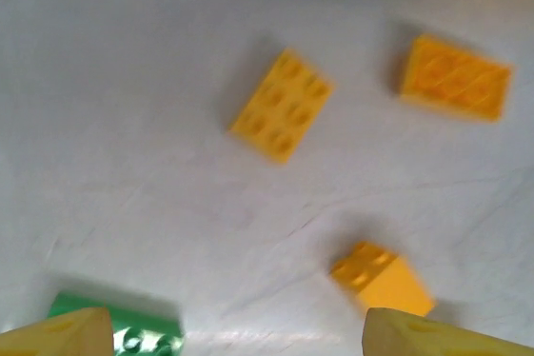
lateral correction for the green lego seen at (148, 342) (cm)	4.1 to the left
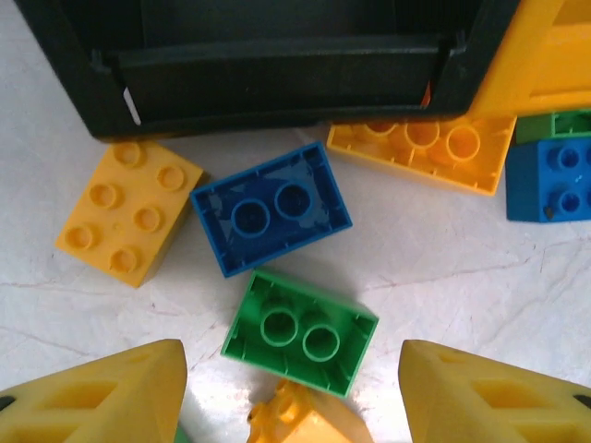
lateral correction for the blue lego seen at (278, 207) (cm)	0.5 to the left
